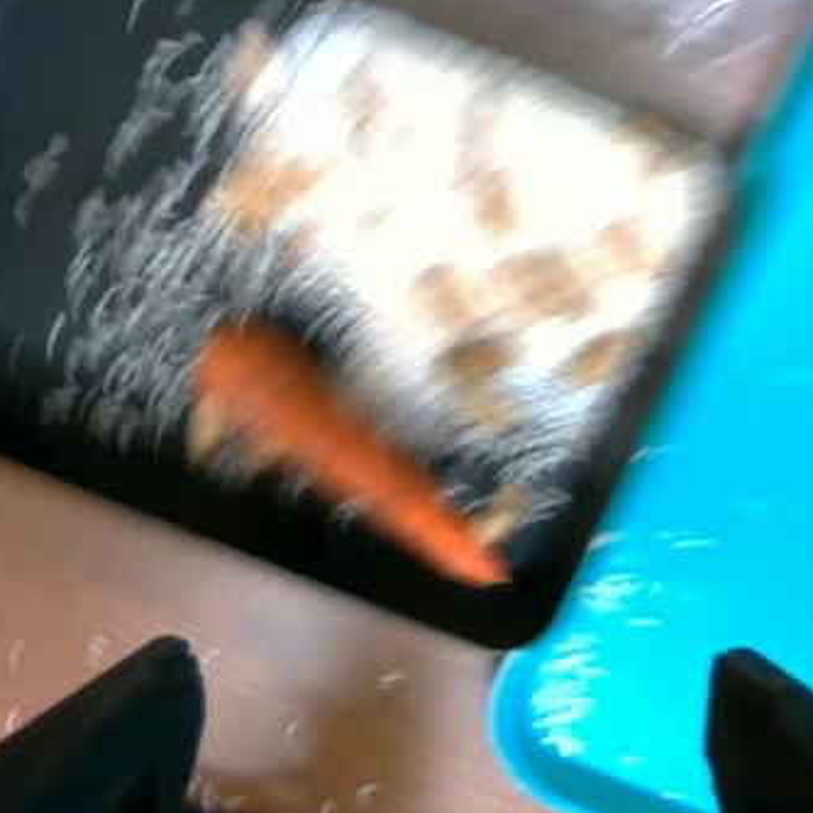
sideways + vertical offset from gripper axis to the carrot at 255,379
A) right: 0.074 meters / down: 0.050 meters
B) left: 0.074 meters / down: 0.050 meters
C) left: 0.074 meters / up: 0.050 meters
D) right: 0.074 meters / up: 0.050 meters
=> B
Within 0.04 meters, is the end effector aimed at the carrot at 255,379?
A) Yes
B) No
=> B
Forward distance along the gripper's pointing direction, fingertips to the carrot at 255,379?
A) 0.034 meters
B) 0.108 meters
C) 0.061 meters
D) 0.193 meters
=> D
